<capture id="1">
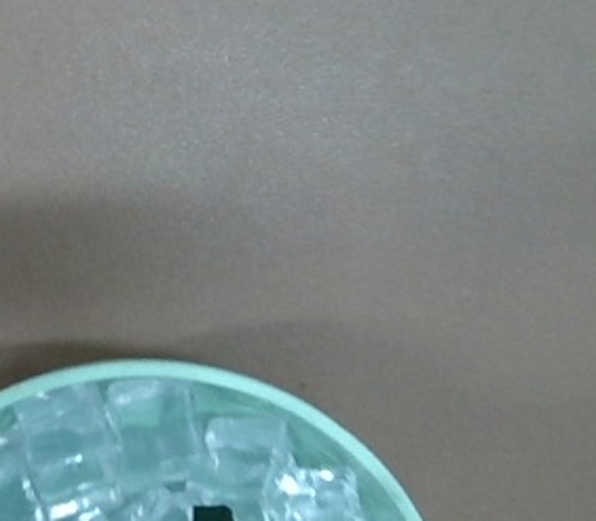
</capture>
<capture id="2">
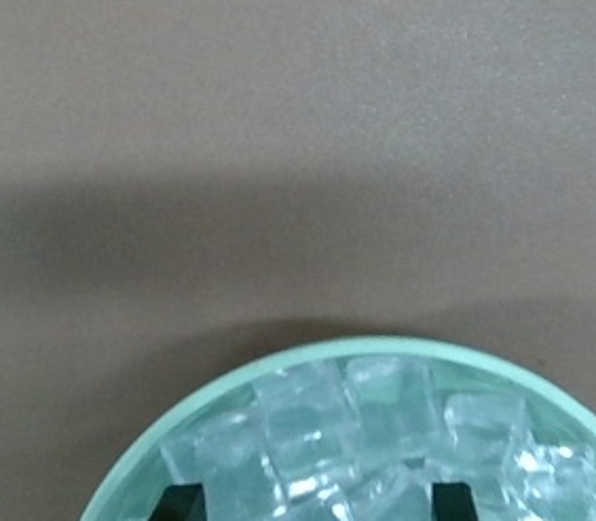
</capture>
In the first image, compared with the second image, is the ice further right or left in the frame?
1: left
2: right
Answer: 1
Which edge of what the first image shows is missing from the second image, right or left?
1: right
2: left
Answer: 1
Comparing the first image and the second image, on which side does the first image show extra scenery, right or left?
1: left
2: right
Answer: 2
